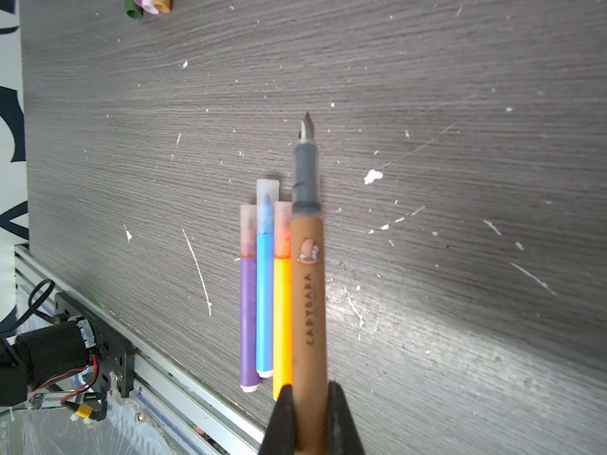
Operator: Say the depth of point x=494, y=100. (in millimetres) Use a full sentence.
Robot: From where the picture was taken, point x=494, y=100 is about 128 mm away.
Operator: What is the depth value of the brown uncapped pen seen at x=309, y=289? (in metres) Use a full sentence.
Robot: In this image, the depth of the brown uncapped pen seen at x=309, y=289 is roughly 0.078 m.
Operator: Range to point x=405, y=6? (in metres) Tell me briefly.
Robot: The z-distance from the camera to point x=405, y=6 is 0.148 m.
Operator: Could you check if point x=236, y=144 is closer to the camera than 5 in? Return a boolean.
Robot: false
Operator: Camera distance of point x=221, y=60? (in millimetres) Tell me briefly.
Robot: The distance between the lens and point x=221, y=60 is 225 mm.
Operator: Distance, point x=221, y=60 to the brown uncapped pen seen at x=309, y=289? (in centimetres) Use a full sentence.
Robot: Between point x=221, y=60 and the brown uncapped pen seen at x=309, y=289, the distance is 21.2 cm.
